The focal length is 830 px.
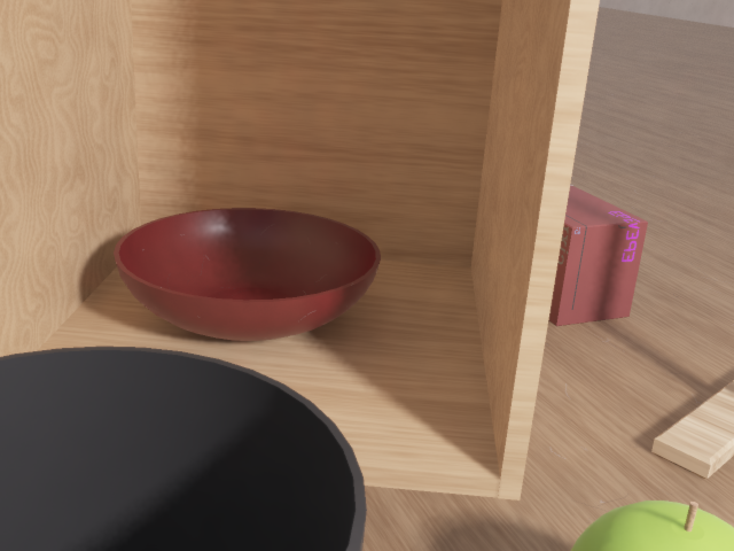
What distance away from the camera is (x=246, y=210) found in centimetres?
58.9

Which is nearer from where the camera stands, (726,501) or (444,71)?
(726,501)

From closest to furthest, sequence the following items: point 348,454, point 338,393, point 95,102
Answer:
point 348,454 < point 338,393 < point 95,102

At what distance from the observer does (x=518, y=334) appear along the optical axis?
1.194 ft

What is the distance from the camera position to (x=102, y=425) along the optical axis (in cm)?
31.2

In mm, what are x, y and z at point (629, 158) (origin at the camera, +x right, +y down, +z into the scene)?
(333, -148, 1049)

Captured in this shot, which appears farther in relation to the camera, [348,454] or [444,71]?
[444,71]

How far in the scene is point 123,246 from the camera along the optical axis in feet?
1.681

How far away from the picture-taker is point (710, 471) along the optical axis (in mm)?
410

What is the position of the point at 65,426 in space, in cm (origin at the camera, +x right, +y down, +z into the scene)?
(-11.2, 5.6, 30.8)

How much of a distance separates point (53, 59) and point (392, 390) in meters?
0.264

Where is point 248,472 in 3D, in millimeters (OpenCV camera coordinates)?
(-44, 73, 305)

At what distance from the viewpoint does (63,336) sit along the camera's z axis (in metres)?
0.489

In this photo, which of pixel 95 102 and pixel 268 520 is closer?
pixel 268 520

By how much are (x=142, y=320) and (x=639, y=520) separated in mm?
336

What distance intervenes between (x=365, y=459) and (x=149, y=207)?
1.065 feet

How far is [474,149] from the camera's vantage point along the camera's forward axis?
60.1cm

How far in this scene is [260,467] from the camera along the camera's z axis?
0.985ft

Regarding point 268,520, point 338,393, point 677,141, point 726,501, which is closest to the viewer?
point 268,520

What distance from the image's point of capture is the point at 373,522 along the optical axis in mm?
367

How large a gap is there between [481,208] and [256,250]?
0.163m

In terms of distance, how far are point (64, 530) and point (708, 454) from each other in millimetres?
302
